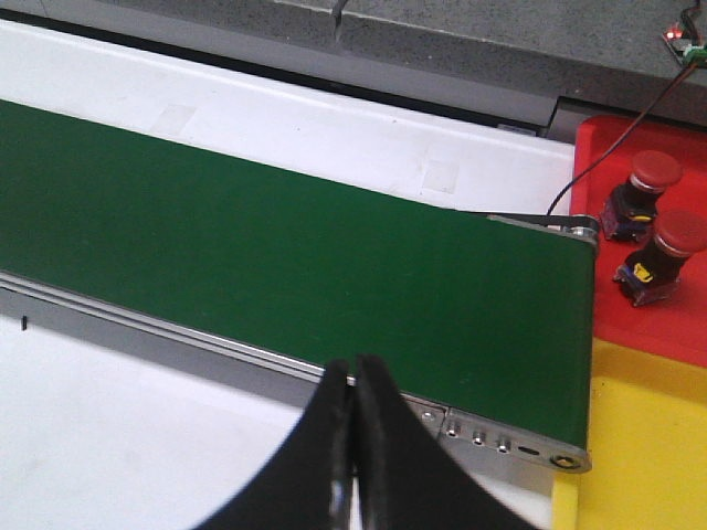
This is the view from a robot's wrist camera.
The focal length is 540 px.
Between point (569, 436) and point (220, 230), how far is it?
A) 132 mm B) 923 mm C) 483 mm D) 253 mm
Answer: D)
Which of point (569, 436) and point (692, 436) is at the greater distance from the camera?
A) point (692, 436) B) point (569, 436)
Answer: A)
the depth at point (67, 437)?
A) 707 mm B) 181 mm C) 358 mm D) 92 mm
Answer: C)
